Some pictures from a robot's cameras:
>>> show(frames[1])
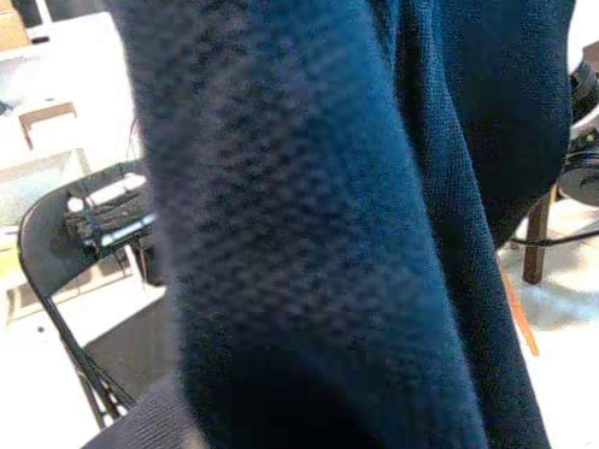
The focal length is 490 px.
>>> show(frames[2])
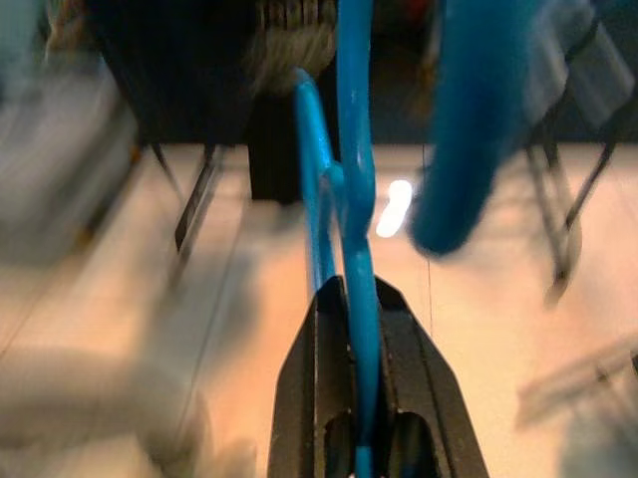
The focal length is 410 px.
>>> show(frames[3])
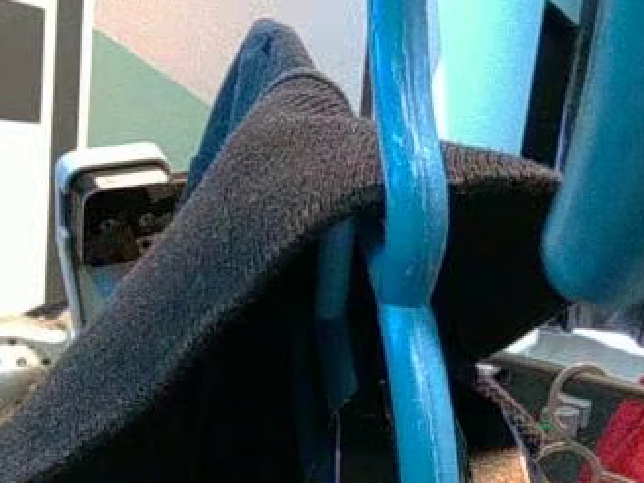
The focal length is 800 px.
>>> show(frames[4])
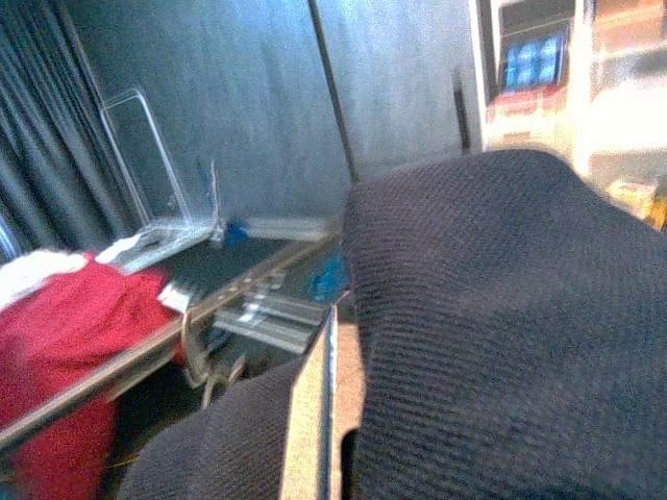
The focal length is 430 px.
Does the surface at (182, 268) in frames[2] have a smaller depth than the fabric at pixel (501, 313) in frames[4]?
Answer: no
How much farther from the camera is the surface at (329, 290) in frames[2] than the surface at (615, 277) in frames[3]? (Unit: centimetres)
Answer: 2.8
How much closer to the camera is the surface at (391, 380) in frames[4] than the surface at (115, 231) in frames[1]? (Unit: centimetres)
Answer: 98.5
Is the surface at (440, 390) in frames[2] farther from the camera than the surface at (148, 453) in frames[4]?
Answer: no
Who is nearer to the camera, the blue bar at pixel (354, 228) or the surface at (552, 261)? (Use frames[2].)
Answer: blue bar at pixel (354, 228)
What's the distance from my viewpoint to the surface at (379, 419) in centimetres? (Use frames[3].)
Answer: 7.7
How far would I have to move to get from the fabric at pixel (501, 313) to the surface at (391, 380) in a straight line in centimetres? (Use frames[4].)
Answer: 1.9
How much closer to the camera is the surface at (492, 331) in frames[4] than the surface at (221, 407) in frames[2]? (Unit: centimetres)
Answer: 71.3
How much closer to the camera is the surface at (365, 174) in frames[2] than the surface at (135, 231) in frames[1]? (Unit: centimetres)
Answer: 101.9
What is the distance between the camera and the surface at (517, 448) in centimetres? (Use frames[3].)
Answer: 7.6
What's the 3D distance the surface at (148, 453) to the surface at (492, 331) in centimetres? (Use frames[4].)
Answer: 9.5
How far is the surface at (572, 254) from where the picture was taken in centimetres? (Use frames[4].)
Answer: 7.4
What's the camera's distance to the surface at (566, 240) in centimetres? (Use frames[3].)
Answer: 5.9
